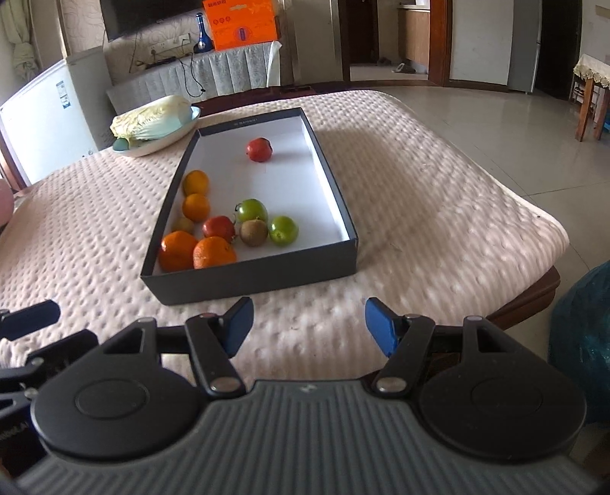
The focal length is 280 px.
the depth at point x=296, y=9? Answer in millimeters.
~1585 mm
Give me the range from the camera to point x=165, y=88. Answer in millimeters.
~1512 mm
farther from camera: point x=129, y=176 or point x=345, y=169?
Point x=129, y=176
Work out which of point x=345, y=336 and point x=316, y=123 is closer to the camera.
Point x=345, y=336
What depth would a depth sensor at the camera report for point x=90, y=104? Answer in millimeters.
~1331 mm
